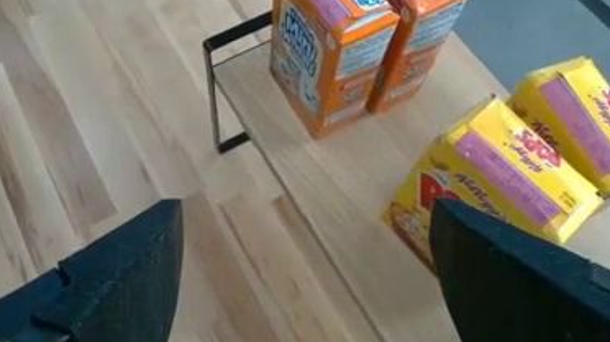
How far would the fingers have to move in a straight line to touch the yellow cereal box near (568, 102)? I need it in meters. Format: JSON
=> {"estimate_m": 0.221}
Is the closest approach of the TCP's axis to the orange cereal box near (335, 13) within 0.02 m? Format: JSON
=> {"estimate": false}
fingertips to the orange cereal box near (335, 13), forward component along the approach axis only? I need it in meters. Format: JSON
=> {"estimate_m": 0.203}
